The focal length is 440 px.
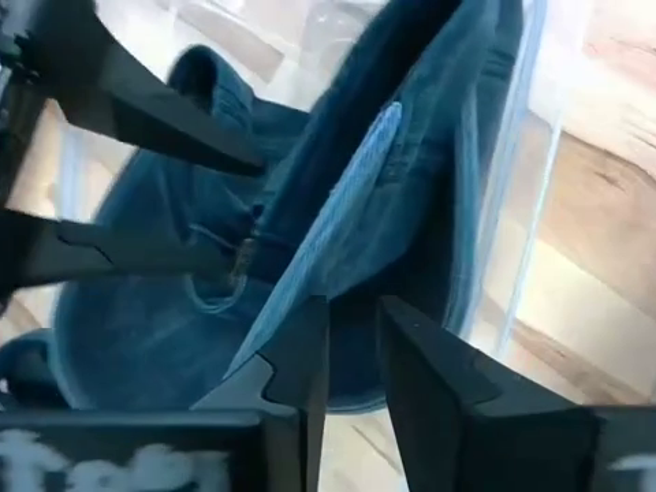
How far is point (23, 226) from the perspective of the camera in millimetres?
113

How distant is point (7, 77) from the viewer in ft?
0.406

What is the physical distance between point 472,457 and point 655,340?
23.1cm

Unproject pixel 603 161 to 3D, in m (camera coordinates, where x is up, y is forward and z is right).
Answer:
(0.045, 0.238, 0.146)

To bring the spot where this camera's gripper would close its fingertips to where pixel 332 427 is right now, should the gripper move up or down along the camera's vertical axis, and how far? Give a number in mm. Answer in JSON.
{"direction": "down", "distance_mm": 110}

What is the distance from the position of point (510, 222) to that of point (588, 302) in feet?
0.197

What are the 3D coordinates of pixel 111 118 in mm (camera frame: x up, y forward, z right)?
(41, 140, -69)

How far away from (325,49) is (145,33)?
16.4cm

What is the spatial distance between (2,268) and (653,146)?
0.281 metres

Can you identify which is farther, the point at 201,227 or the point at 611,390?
the point at 611,390

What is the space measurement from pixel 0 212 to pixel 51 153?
0.360m

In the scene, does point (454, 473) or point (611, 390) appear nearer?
point (454, 473)

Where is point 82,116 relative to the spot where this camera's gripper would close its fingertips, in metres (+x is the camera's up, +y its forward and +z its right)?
(0.061, 0.034, -0.089)

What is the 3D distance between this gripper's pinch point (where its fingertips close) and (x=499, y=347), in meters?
0.188

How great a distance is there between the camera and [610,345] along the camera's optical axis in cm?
24.3

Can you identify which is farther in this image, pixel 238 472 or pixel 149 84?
pixel 149 84

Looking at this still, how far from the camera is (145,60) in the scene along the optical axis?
35.9cm

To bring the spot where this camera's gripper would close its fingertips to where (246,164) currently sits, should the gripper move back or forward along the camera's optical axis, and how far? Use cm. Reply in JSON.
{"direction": "forward", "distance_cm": 3.9}

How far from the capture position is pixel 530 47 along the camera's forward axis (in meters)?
0.247

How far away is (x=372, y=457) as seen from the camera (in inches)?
12.03

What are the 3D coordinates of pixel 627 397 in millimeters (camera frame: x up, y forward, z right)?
(-82, 242, 162)

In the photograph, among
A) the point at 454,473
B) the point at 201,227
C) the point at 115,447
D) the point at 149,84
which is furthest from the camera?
the point at 201,227

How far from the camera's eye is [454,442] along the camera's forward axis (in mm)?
66

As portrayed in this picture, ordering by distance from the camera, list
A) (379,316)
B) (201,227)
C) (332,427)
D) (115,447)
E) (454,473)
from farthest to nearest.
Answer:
1. (332,427)
2. (201,227)
3. (379,316)
4. (454,473)
5. (115,447)

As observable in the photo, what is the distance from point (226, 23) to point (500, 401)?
1.104ft

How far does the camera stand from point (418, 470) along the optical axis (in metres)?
0.082

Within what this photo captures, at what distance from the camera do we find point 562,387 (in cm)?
25.4
